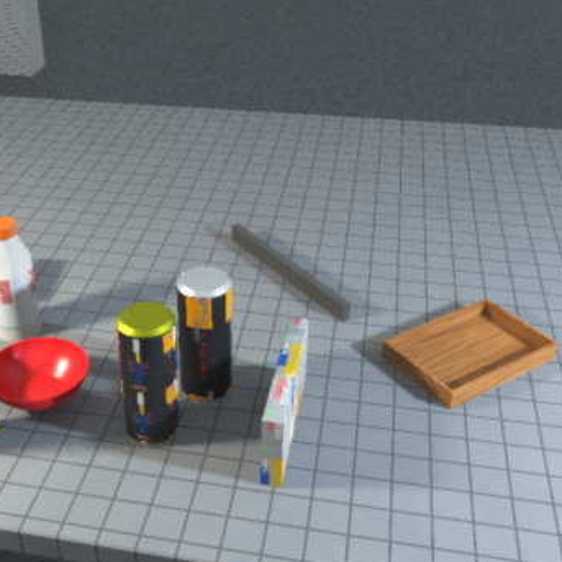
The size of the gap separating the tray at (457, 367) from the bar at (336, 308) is 7.4 cm.
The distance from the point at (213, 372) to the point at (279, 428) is 13.0 cm.
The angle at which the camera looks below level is 33°.
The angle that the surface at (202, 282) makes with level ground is 1°.
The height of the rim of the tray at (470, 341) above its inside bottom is 1.8 cm.
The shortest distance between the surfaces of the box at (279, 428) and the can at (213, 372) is 5.2 cm.
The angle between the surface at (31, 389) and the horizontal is 0°.
